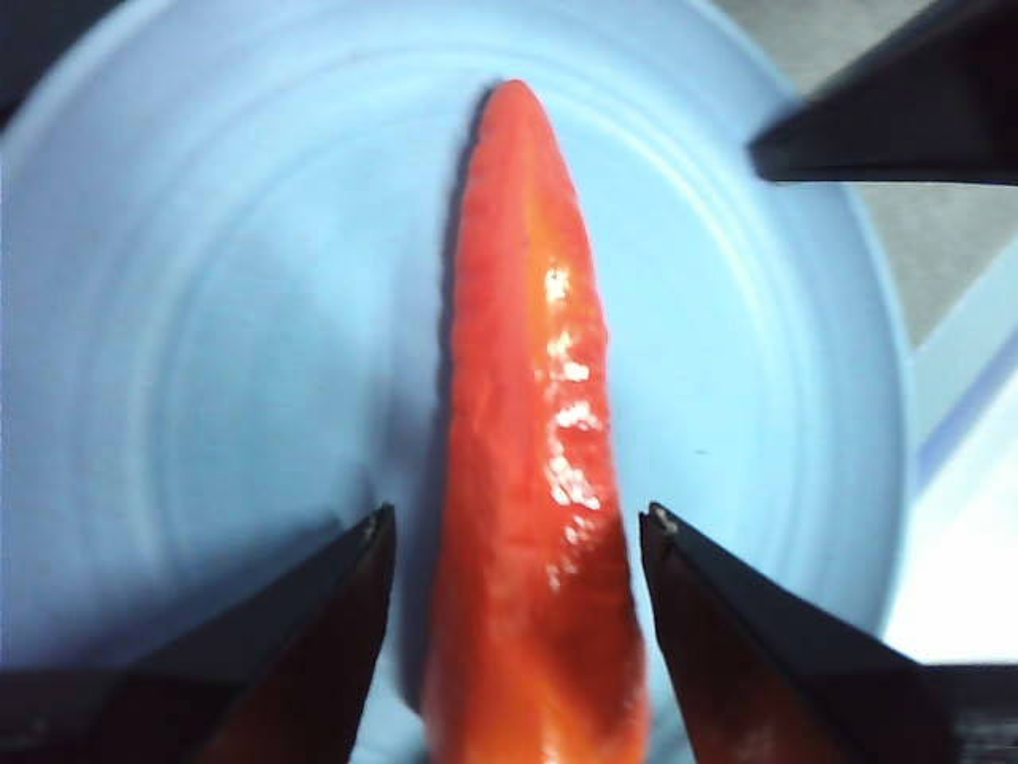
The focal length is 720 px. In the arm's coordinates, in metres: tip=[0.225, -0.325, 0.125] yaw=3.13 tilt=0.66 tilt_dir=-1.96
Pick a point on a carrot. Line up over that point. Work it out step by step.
Carrot: at (533, 400)
Spot straight below the gripper: (520, 528)
Error right in the image ~ -0.002 m
Error up in the image ~ 0.021 m
Image right, in the arm's axes = (cos(yaw), sin(yaw)) = (cos(3.13), sin(3.13)) = (-1.000, 0.012)
Image up, in the arm's axes = (-sin(yaw), cos(yaw)) = (-0.012, -1.000)
Move = error right * image right + error up * image up = -0.002 * (-1.000, 0.012) + 0.021 * (-0.012, -1.000) = (0.002, -0.021) m
Target = tip + move = (0.225, -0.325) + (0.002, -0.021) = (0.227, -0.346) m
Length of the move = sqrt(0.002**2 + (-0.021)**2) = 0.021 m
Lined up before the move (within 0.02 m)? 0.021 >= 0.02, so no
